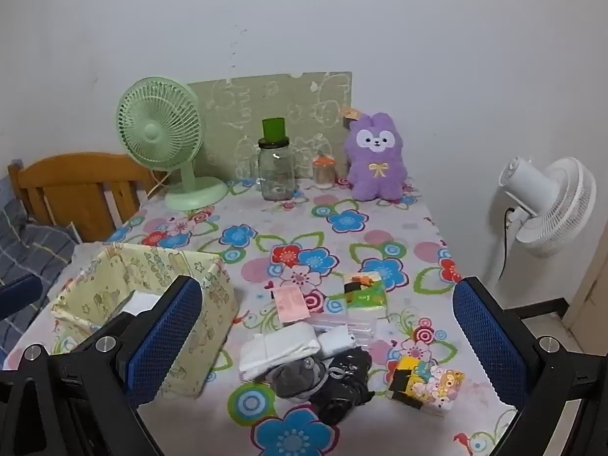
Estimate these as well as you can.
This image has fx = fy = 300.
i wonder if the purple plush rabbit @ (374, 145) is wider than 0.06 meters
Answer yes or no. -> yes
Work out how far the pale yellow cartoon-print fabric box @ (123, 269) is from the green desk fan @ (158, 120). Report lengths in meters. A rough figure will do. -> Just about 0.31 meters.
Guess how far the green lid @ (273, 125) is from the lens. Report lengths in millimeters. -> The camera is 643 millimeters from the green lid @ (273, 125).
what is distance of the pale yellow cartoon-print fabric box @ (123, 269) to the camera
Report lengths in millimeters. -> It's roughly 372 millimeters from the lens.
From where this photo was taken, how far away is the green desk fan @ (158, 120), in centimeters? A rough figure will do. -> It's roughly 53 centimeters from the lens.
